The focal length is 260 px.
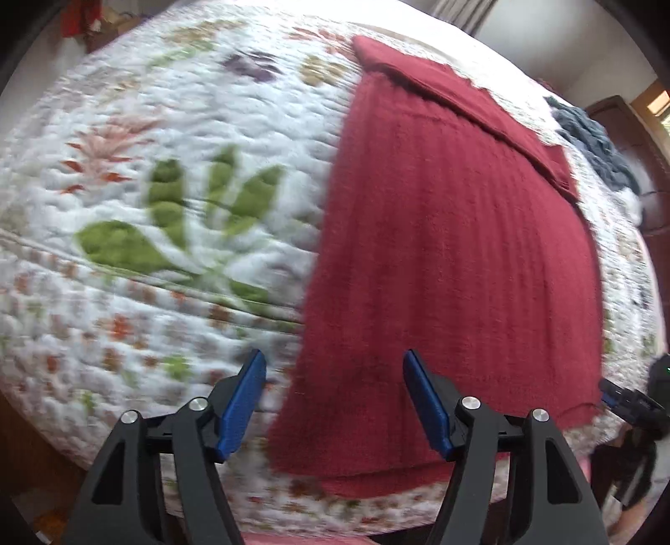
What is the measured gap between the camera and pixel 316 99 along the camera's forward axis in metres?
0.17

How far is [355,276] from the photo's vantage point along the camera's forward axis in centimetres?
13.1

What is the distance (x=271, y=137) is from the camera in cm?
14.3

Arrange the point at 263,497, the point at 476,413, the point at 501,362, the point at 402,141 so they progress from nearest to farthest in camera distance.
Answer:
the point at 476,413 < the point at 263,497 < the point at 501,362 < the point at 402,141

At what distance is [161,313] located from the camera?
9.7cm

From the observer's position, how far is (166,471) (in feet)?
0.26

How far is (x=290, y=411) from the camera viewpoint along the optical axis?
0.11 meters

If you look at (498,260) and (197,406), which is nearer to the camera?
(197,406)

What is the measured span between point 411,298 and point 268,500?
13.5 centimetres

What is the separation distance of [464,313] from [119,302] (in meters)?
0.19

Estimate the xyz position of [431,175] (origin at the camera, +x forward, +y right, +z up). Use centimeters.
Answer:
(17.2, 7.2, 8.3)

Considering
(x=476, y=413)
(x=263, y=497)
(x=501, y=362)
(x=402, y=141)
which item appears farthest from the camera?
(x=402, y=141)

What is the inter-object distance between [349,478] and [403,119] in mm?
266

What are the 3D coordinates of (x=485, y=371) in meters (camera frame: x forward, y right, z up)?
(0.144, 0.101, -0.057)

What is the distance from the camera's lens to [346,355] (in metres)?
0.12

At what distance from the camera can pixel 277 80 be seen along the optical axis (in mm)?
162

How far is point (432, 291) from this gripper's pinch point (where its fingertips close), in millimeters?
67

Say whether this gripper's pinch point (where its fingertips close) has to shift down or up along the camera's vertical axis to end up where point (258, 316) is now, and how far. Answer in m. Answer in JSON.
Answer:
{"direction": "up", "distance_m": 0.020}

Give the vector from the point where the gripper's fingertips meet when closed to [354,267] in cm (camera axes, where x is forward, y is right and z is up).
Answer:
(0.1, 1.0, 4.4)

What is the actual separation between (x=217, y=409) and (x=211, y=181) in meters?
0.11

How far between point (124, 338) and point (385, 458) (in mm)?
143

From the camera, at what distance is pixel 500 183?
21.2 centimetres

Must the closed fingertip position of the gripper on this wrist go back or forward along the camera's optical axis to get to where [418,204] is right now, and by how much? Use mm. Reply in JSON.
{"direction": "forward", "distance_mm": 28}

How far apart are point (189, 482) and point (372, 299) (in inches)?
4.42

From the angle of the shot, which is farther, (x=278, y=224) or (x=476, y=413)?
(x=278, y=224)

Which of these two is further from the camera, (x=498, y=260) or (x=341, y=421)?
(x=498, y=260)

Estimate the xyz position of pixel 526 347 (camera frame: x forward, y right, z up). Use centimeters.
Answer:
(16.1, 15.4, -5.0)
